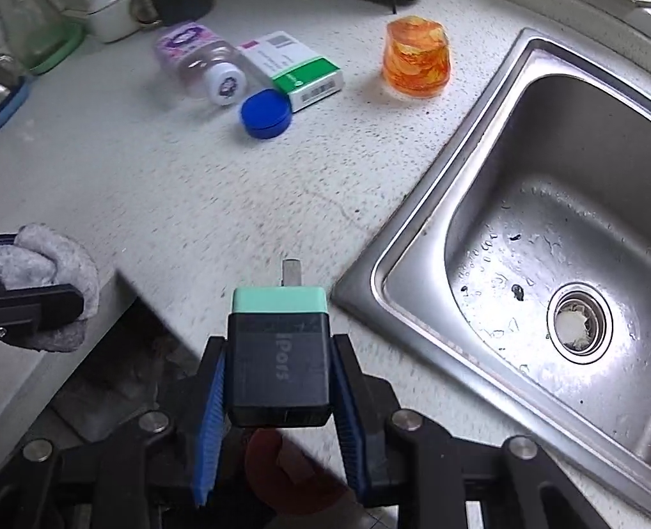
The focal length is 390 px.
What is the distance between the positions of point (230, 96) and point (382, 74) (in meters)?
0.154

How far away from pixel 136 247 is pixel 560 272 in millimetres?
503

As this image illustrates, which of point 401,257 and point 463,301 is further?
point 463,301

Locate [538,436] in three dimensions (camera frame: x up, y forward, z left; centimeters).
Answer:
(-11.1, 20.5, -14.0)

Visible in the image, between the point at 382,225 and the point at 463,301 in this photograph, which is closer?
the point at 382,225

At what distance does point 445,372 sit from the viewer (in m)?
0.232

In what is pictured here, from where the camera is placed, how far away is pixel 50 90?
0.430 meters

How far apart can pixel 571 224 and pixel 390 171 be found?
0.350 metres

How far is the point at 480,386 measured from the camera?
22.4 centimetres

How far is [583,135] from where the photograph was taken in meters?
0.397

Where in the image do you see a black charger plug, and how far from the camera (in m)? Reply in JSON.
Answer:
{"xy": [279, 354], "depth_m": 0.104}

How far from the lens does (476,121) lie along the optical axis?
1.038ft

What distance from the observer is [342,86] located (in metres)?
0.343

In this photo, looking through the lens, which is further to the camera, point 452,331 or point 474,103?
point 474,103

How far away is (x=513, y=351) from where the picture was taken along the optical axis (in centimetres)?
41.6

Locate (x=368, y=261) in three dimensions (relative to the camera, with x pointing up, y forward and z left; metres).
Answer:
(0.002, 0.266, -0.029)

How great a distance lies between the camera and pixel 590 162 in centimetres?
41.8
